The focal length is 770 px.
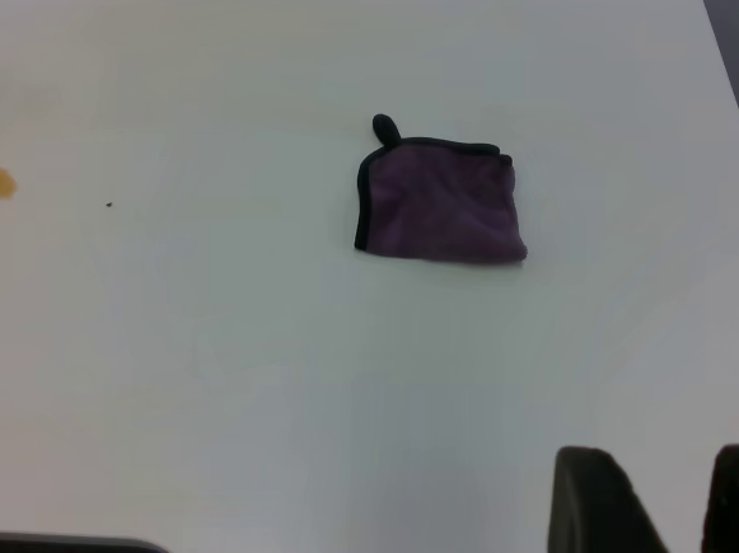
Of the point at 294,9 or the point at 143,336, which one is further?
the point at 294,9

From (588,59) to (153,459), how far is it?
1.689 ft

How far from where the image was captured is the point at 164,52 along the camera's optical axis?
677 millimetres

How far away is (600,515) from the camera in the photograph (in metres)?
0.100

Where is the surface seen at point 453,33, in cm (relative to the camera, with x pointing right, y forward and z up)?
(7.7, 72.1, 22.4)

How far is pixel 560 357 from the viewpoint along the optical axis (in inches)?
21.37

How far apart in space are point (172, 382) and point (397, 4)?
42.8 centimetres

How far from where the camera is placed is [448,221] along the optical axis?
22.66 inches

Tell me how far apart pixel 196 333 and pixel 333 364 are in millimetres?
97

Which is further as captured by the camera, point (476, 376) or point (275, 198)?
point (275, 198)

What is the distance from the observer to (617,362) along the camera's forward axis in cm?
54.5

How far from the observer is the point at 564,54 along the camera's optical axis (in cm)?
71.8

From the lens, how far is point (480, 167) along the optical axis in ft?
2.008

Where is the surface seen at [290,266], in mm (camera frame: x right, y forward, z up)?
(-58, 566, 7)

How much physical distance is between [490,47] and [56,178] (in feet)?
1.291

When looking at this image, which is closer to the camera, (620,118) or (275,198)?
(275,198)

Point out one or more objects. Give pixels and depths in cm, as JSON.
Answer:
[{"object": "bare worktop", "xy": [274, 398], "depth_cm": 50.8}]

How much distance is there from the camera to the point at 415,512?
1.555 feet
